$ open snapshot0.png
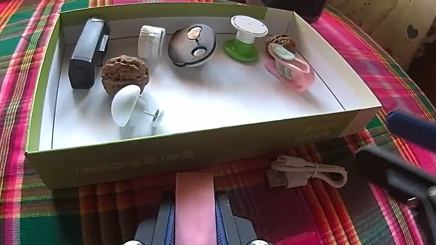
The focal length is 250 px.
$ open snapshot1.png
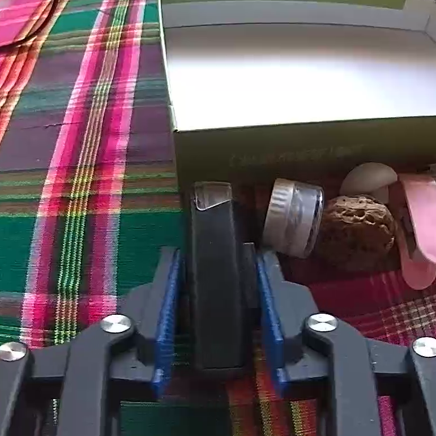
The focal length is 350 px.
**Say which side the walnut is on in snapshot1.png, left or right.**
Right.

